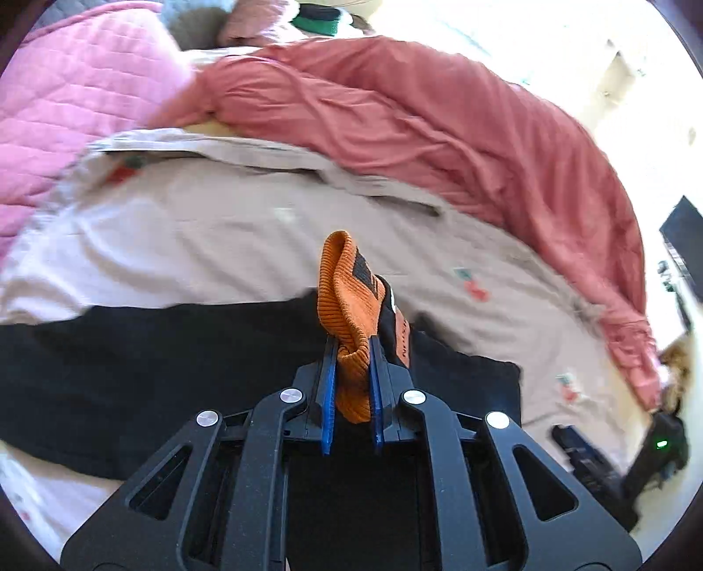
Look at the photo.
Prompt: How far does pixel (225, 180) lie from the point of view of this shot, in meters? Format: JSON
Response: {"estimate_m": 0.335}

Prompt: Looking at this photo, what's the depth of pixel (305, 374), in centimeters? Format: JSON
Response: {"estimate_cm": 9.2}

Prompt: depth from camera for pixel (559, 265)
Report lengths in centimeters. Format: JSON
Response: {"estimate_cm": 53.2}

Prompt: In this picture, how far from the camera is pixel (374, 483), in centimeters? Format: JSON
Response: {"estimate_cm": 17.8}

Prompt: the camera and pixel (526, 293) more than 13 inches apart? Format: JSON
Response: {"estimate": true}

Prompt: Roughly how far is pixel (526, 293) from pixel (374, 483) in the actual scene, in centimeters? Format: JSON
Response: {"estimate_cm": 48.1}

